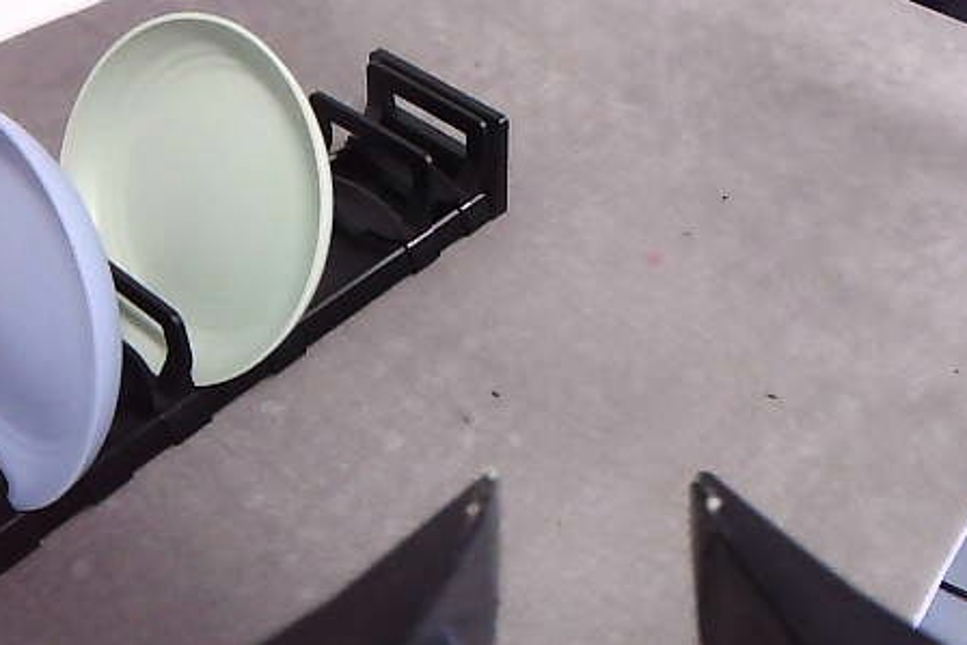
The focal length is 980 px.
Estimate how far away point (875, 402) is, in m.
0.591
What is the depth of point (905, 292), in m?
0.660
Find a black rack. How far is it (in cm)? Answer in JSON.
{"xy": [417, 184], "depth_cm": 61.4}
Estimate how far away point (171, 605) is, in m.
0.470
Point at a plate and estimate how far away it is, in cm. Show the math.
Position in the image: (197, 162)
Endpoints: (116, 41), (298, 313)
Size in the image = √((298 − 116)² + (313 − 41)²) = 327 px
Actual size ≈ 18.7 cm
Distance = focal length × actual size ÷ size in the image = 980 × 18.7 ÷ 327 = 56.0 cm
